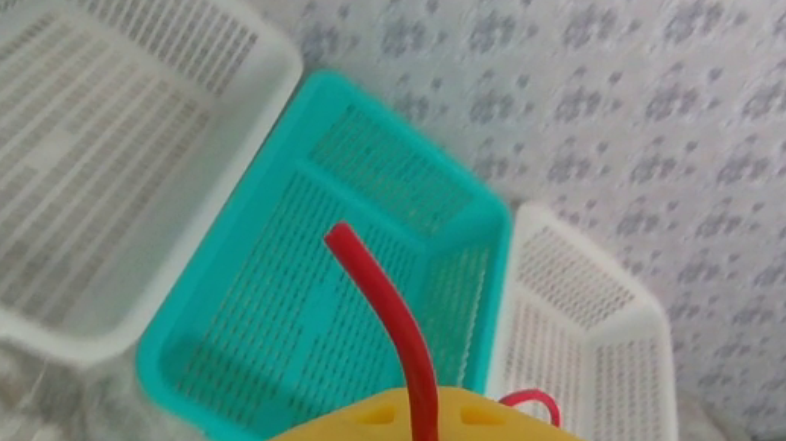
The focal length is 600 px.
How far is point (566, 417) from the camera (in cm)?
70.1
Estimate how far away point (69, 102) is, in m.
0.51
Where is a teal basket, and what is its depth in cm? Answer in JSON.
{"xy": [265, 339], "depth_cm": 52.1}
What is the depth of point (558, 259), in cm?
72.8
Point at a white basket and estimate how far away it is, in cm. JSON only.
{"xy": [583, 335], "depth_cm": 78.2}
